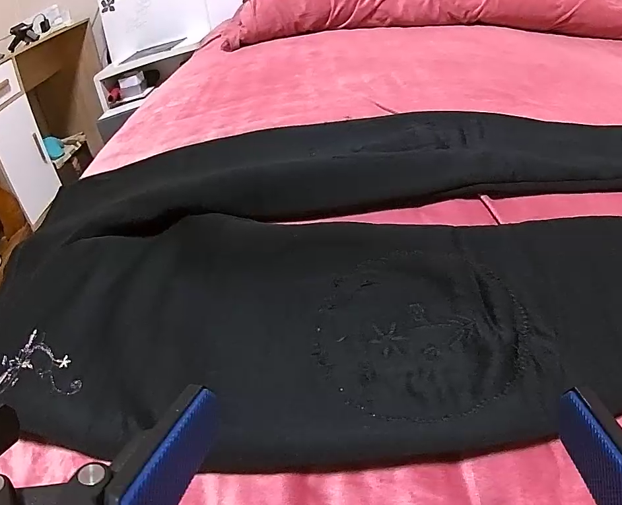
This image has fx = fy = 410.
Question: depth from camera for the spot at (440, 121)
Use millimeters.
Answer: 435

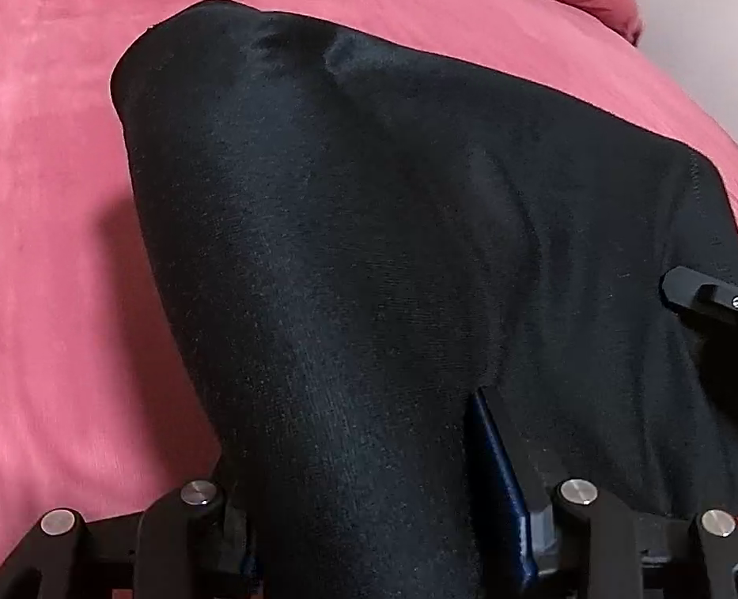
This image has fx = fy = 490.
Question: depth from camera for the spot at (572, 540)
Use millimeters.
Answer: 70

